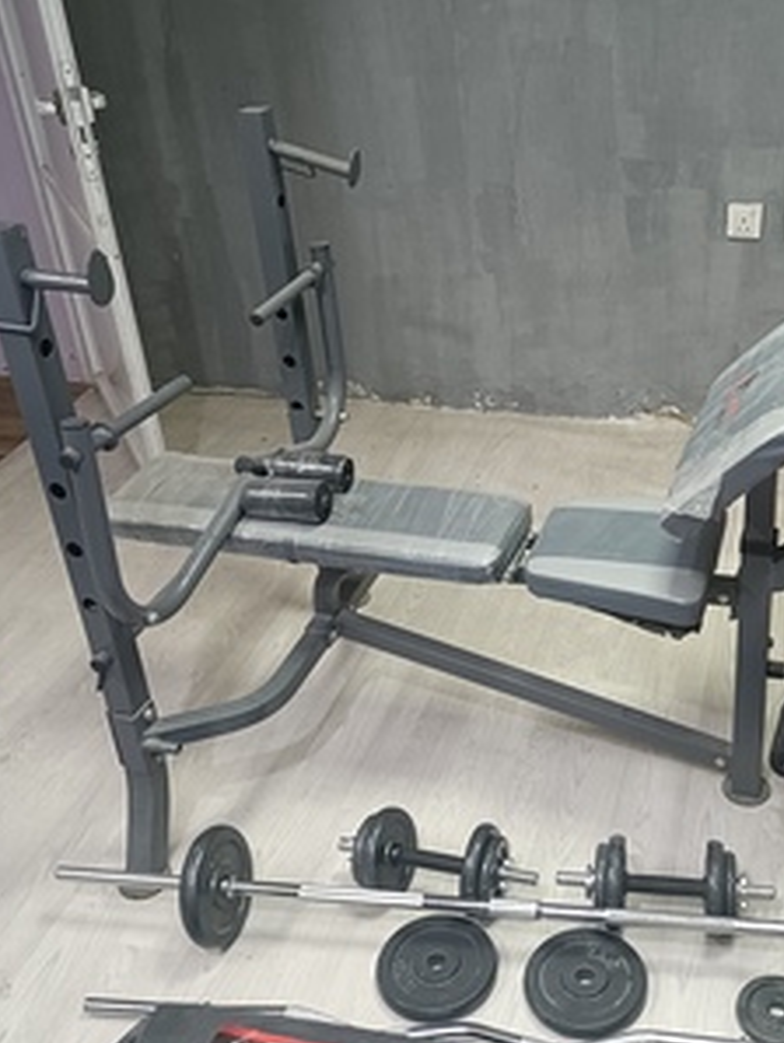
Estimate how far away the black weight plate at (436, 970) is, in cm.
177.3
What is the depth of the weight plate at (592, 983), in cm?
174.2
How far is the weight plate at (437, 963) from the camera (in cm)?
177.3
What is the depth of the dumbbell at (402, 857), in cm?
188.7
